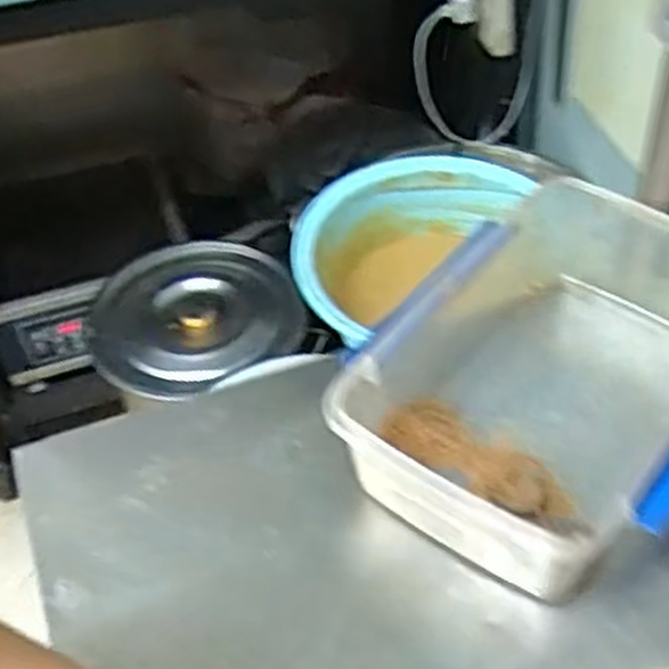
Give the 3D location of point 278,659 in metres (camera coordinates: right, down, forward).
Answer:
(-0.036, 0.209, 0.558)

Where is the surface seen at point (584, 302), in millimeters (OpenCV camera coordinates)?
(212, -27, 729)

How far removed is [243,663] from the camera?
0.558 metres

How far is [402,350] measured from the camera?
736 mm

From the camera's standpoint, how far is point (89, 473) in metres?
0.683

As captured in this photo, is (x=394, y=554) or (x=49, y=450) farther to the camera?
(x=49, y=450)

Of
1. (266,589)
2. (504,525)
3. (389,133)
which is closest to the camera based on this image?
(504,525)

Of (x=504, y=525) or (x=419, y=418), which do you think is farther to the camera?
(x=419, y=418)

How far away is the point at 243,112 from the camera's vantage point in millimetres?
1868

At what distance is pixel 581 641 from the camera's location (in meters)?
0.527

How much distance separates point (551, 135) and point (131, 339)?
74.3 cm

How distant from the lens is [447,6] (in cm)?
136.3

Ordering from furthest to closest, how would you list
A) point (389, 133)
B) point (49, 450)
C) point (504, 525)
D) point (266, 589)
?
point (389, 133), point (49, 450), point (266, 589), point (504, 525)

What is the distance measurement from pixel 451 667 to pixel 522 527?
0.116 metres

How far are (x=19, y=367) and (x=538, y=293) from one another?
3.992 ft

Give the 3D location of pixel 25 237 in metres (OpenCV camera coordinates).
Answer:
(-0.567, -0.167, 1.883)

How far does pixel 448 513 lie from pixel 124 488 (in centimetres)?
26.3

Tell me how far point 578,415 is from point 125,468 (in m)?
0.337

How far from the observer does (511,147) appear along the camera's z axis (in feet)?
5.009

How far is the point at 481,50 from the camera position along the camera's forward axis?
4.650 feet

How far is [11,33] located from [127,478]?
2.781ft

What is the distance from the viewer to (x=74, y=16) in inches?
50.66
